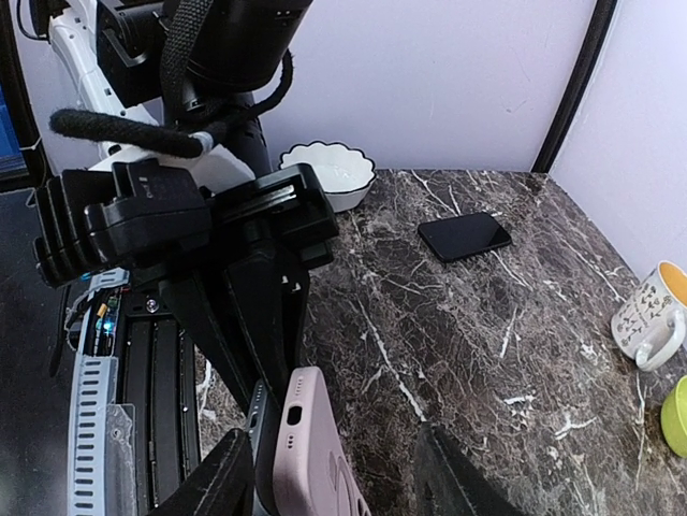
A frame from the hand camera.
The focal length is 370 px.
From the fingertips, the distance to the phone case near [313, 481] comes to 25 mm.
